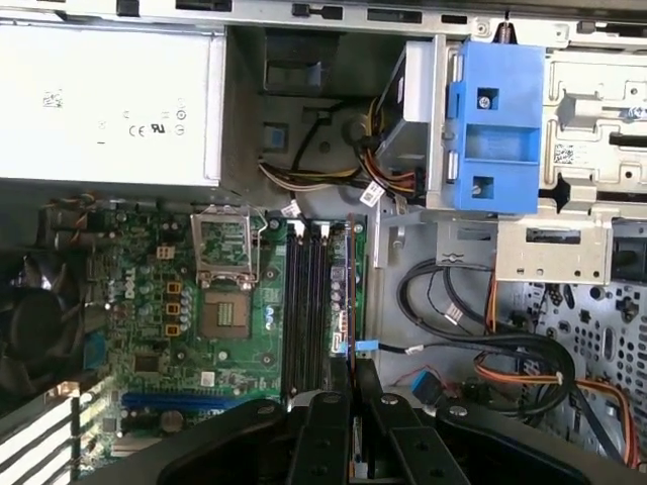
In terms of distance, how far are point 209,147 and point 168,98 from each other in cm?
3.2

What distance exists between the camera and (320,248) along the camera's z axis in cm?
34.0

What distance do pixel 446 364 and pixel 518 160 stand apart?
0.221m

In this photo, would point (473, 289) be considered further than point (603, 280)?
Yes

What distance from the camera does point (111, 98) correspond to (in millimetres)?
200

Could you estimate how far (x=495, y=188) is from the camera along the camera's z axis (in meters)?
0.194

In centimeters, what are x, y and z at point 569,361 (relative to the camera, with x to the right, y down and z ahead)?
(17.4, 8.1, 28.1)

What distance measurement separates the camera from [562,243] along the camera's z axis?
204 mm

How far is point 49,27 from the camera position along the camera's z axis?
198 millimetres

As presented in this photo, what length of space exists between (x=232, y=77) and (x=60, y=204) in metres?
0.164

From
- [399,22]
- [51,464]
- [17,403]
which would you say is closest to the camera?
[399,22]

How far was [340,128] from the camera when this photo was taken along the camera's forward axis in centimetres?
35.4

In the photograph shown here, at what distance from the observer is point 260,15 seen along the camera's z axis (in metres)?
0.191

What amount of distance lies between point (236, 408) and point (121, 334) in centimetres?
28.4

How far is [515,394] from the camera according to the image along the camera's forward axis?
0.354m

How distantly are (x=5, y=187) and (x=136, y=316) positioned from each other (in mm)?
151

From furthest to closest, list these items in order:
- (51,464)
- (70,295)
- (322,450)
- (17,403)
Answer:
(51,464), (70,295), (17,403), (322,450)

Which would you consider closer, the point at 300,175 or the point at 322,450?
the point at 322,450

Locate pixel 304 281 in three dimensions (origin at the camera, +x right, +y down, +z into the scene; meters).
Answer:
(-0.017, 0.029, 0.341)

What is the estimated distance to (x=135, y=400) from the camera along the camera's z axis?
34.0 cm

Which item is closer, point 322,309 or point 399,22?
point 399,22

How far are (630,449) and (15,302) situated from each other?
36.5 centimetres

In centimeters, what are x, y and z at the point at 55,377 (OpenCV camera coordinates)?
(-18.0, 8.7, 26.5)
